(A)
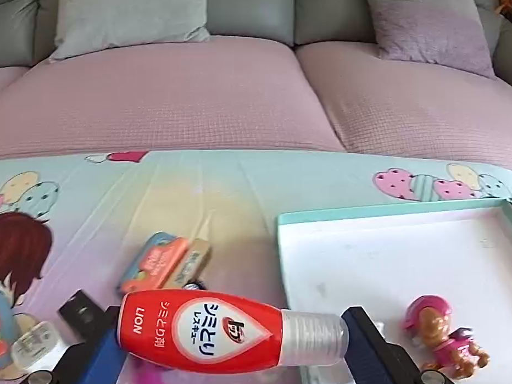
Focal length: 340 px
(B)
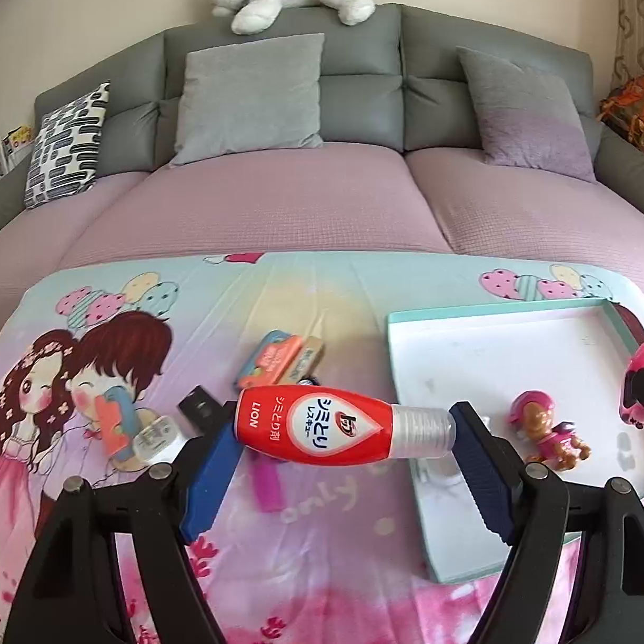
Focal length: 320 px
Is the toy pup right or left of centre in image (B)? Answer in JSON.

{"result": "right"}

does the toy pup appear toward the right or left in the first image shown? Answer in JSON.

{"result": "right"}

